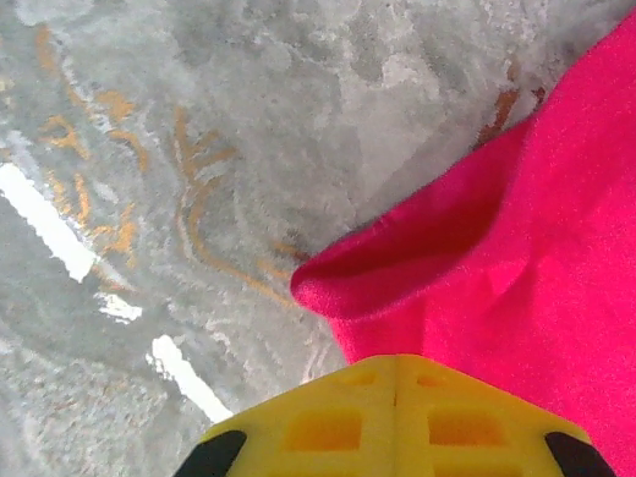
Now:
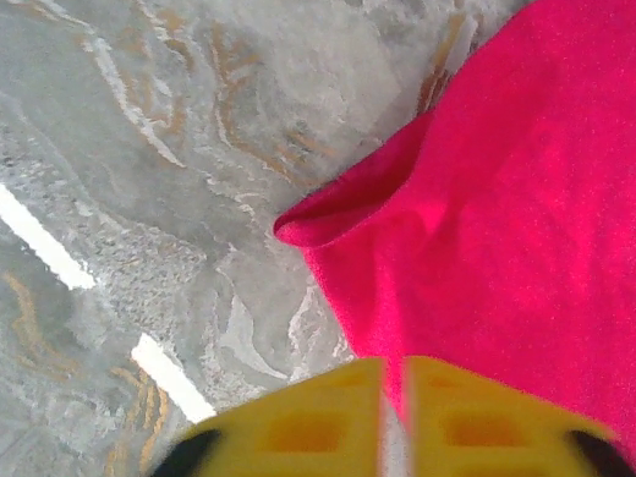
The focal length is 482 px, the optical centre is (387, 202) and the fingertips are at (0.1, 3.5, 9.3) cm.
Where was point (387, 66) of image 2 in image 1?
[412, 159]
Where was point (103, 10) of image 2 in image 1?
[19, 93]
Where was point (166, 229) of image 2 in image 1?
[114, 365]
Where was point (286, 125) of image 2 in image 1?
[274, 235]
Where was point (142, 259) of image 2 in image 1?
[82, 402]
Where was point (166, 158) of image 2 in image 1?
[113, 280]
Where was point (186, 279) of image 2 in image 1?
[141, 422]
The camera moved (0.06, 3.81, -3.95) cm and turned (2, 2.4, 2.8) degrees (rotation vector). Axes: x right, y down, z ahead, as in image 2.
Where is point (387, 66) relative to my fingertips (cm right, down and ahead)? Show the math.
Same point in image 1: (412, 159)
Lens distortion: small
With the camera's turn undone = (412, 159) rotated by (-2, -2.4, -2.8) degrees = (390, 175)
Disparity in y = 175 - 66 = 109 px
Pixels from centre = 175 - 202 = -27 px
Depth = (focal length · move down - pixels from centre · move ahead) / disparity = (482 · 3.81 - (-27) · (-3.95)) / 109 = (1836.42 - 106.65) / 109 = 1729.77 / 109 = 15.9 cm
Right of the camera = (x - centre x) · depth / focal length = (387 - 387) · 15.9 / 482 = 0.0 cm
Down from the camera = (y - centre y) · depth / focal length = (66 - 202) · 15.9 / 482 = -4.5 cm
Offset = (right, down, depth) - fingertips = (0.0, -4.5, 15.9) - (0.1, 3.5, 9.3) = (-0.1, -8.0, 6.6) cm
If I closed now, would that point be between the fingertips? no
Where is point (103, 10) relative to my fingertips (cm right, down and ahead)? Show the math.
Same point in image 1: (19, 93)
Lens distortion: small
With the camera's turn undone = (19, 93) rotated by (-2, -2.4, -2.8) degrees = (-16, 126)
Disparity in x = -16 - 103 = -119 px
Pixels from centre = -16 - 387 = -403 px
Depth = (focal length · move right - pixels from centre · move ahead) / disparity = (482 · 0.06 - (-403) · (-3.95)) / (-119) = (28.92 - 1591.85) / (-119) = -1562.93 / (-119) = 13.1 cm
Right of the camera = (x - centre x) · depth / focal length = (103 - 387) · 13.1 / 482 = -7.7 cm
Down from the camera = (y - centre y) · depth / focal length = (10 - 202) · 13.1 / 482 = -5.2 cm
Offset = (right, down, depth) - fingertips = (-7.7, -5.2, 13.1) - (0.1, 3.5, 9.3) = (-7.8, -8.7, 3.8) cm
If I closed now, would that point be between the fingertips? no
